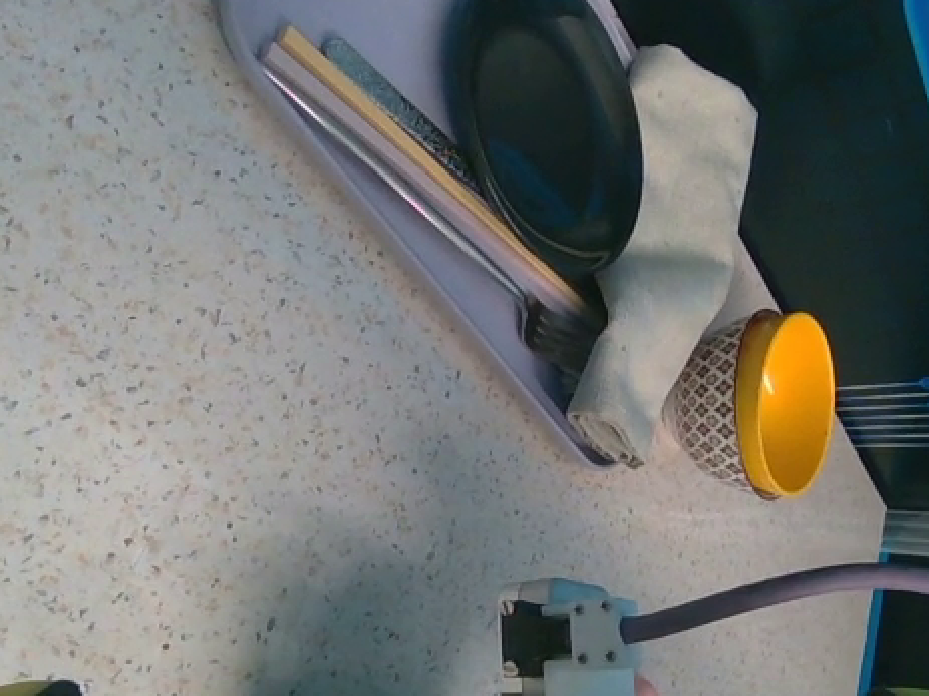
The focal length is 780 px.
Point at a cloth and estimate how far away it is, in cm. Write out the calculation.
Pixel: (665, 289)
Edge pixels: (628, 464), (701, 69)
Size in the image = √((701 - 628)² + (464 - 69)²) = 402 px
Physical size ≈ 23.5 cm
Distance from the camera = focal length · physical size / size in the image = 780 · 23.5 / 402 = 45.6 cm
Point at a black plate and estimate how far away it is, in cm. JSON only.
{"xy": [544, 109], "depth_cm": 38.8}
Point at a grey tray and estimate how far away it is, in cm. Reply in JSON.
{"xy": [392, 7], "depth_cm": 32.8}
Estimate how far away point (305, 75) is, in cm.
29.2
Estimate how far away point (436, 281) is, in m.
0.34
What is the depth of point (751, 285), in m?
0.61
